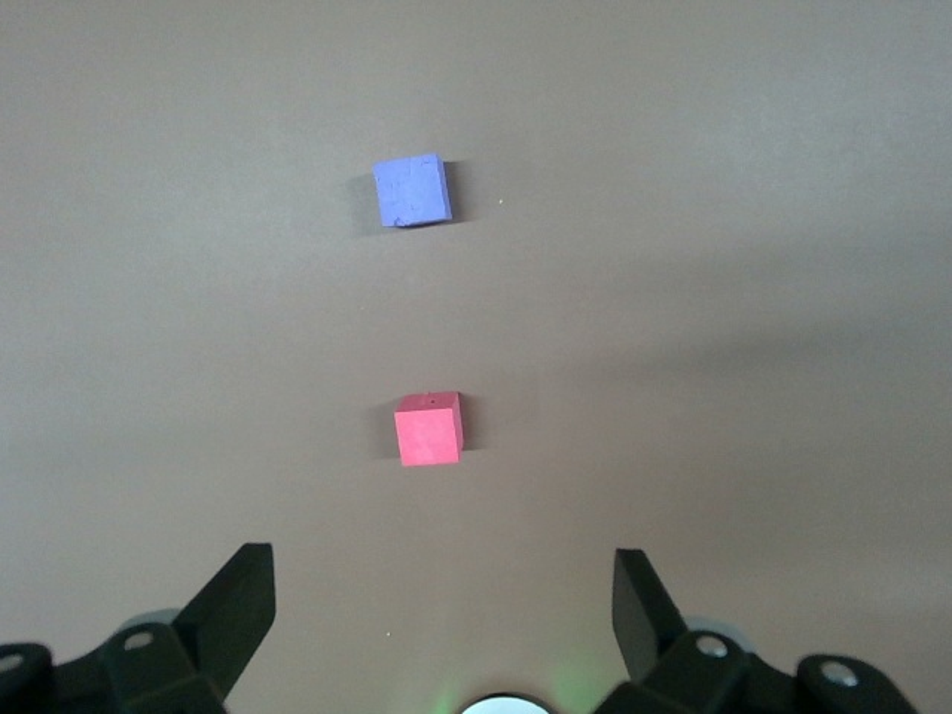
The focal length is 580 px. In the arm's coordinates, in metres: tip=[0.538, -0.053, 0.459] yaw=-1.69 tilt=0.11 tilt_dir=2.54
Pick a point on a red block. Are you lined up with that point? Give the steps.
Red block: pixel (427, 417)
Spot straight below the gripper: (493, 341)
Gap right in the picture ≈ -0.065 m
Gap up in the picture ≈ -0.068 m
Picture right, in the arm's axes = (cos(yaw), sin(yaw)) = (cos(-1.69), sin(-1.69)) = (-0.119, -0.993)
Picture up, in the arm's axes = (-sin(yaw), cos(yaw)) = (0.993, -0.119)
Move = gap right × picture right + gap up × picture up = -0.065 × (-0.119, -0.993) + (-0.068) × (0.993, -0.119) = (-0.060, 0.073) m
Target = tip + move = (0.538, -0.053) + (-0.060, 0.073) = (0.478, 0.020) m
Length of the move = √((-0.060)² + 0.073²) = 0.094 m
Lined up (within 0.02 m)? 0.094 ≥ 0.02, so no
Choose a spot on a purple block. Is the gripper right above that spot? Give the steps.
Purple block: pixel (411, 185)
Spot straight below the gripper: (493, 341)
Gap right in the picture ≈ -0.072 m
Gap up in the picture ≈ 0.157 m
Picture right, in the arm's axes = (cos(yaw), sin(yaw)) = (cos(-1.69), sin(-1.69)) = (-0.119, -0.993)
Picture up, in the arm's axes = (-sin(yaw), cos(yaw)) = (0.993, -0.119)
Move = gap right × picture right + gap up × picture up = -0.072 × (-0.119, -0.993) + 0.157 × (0.993, -0.119) = (0.164, 0.053) m
Target = tip + move = (0.538, -0.053) + (0.164, 0.053) = (0.702, 0.000) m
Length of the move = √(0.164² + 0.053²) = 0.172 m
Lined up (within 0.02 m)? 0.172 ≥ 0.02, so no
